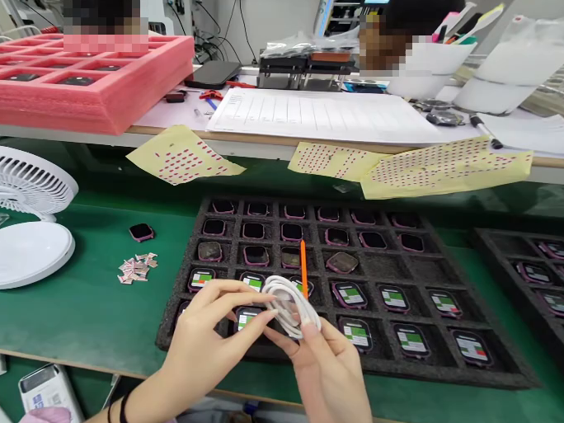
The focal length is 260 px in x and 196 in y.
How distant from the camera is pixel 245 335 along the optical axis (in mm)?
220

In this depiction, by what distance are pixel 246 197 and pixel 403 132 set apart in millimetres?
294

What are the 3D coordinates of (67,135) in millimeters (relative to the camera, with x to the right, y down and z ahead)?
(-336, -160, 351)

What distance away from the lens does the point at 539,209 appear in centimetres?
131.3

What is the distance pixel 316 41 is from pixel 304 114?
0.200 meters

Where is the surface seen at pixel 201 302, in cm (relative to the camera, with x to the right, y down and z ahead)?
(-7.3, 10.9, 22.6)

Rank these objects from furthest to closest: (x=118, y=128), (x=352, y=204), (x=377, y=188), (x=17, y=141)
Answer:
(x=17, y=141) → (x=352, y=204) → (x=377, y=188) → (x=118, y=128)

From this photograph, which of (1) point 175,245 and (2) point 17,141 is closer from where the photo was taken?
(1) point 175,245

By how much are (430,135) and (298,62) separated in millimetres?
295

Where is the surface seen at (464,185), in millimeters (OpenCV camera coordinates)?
(249, -49, 437)

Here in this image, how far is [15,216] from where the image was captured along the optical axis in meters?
0.432

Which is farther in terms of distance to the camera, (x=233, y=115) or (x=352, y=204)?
(x=352, y=204)

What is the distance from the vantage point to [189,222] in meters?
0.513

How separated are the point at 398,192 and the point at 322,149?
163mm

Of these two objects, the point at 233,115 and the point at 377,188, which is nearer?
the point at 233,115

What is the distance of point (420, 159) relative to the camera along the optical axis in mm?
392

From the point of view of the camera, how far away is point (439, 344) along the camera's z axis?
1.255ft

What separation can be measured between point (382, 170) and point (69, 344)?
52.8 cm

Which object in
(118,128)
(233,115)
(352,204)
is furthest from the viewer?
(352,204)

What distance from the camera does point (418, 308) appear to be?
43.0 cm

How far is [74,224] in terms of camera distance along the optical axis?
451 mm

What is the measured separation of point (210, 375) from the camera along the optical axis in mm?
197

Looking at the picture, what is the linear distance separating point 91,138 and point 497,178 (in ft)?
1.902
